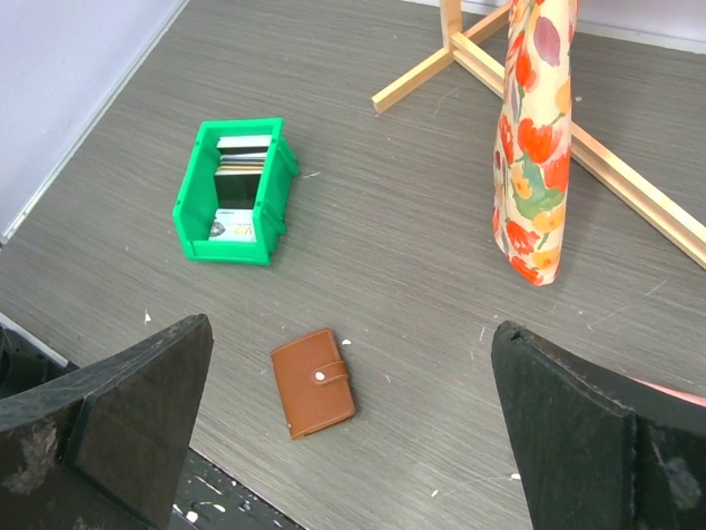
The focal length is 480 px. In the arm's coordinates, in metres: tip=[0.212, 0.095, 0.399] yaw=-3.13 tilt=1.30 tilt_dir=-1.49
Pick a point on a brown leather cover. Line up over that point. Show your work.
Brown leather cover: at (311, 373)
Spot straight below the gripper: (444, 435)
Offset right in the image ≈ -0.140 m
Offset up in the image ≈ 0.068 m
Image right, in the arm's axes = (cos(yaw), sin(yaw)) = (cos(-3.13), sin(-3.13)) = (-1.000, -0.012)
Image up, in the arm's axes = (-sin(yaw), cos(yaw)) = (0.012, -1.000)
Move = offset right · image right + offset up · image up = -0.140 · (-1.000, -0.012) + 0.068 · (0.012, -1.000) = (0.141, -0.066) m
New position = tip + move = (0.212, 0.095) + (0.141, -0.066) = (0.353, 0.029) m
Length of the move = √(0.141² + (-0.066)²) = 0.156 m
Lined up before the move (within 0.02 m)? 0.156 ≥ 0.02, so no
